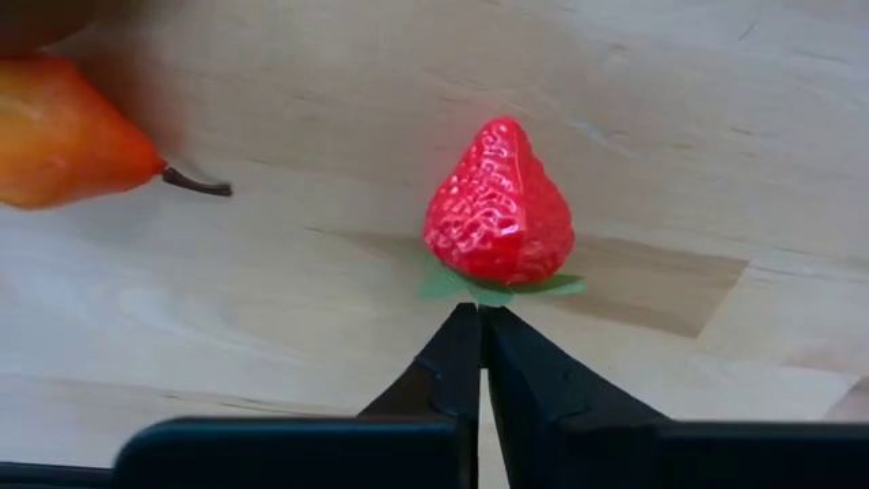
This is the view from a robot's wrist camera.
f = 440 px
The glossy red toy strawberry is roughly 0.032m across.
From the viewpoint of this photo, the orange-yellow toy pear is 0.081m away.
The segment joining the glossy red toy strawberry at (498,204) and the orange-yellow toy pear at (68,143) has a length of 0.083m.
